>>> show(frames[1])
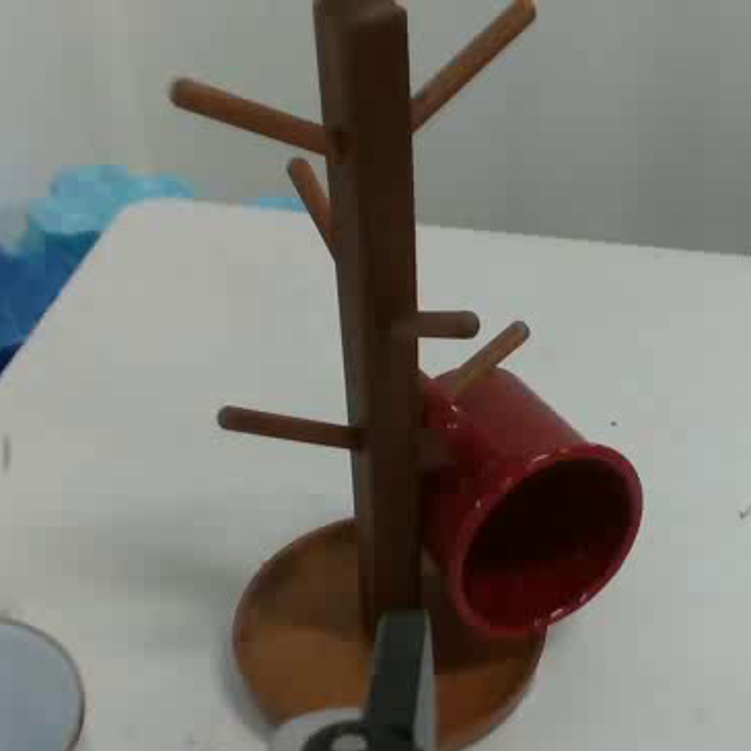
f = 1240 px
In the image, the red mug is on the right.
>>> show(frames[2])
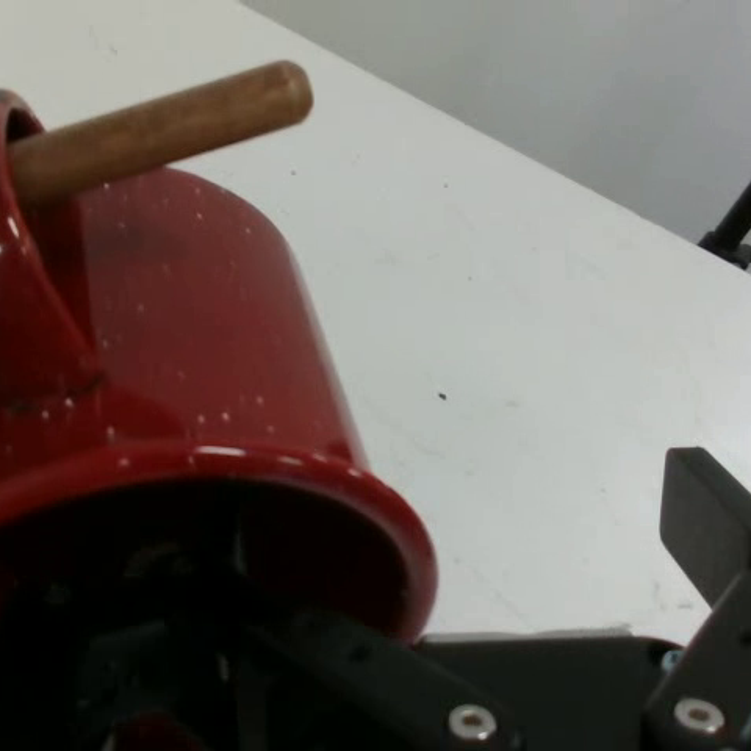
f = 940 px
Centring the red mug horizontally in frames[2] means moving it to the right.
